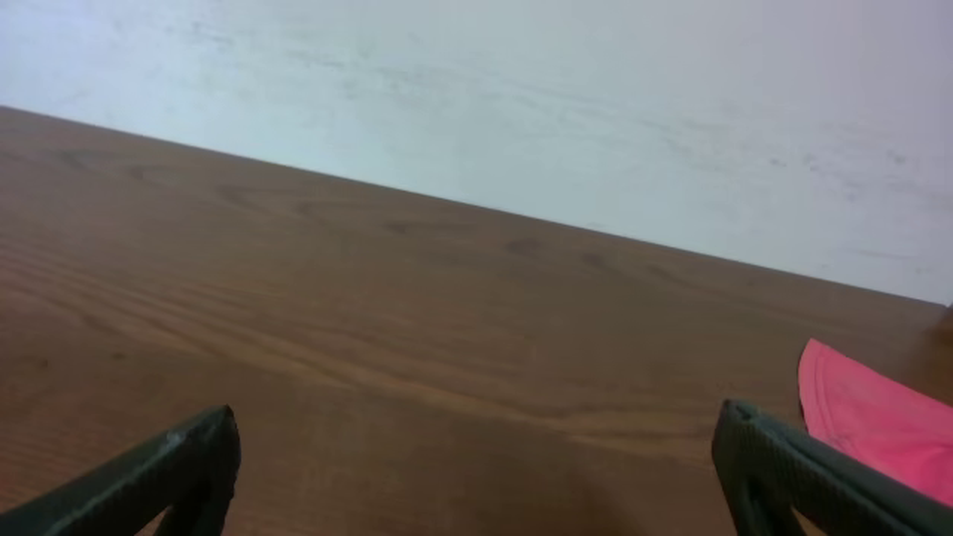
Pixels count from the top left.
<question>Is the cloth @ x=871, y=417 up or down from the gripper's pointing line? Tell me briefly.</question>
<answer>You'd move down.</answer>
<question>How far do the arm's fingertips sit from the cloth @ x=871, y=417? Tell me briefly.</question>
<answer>The gap is 438 mm.</answer>
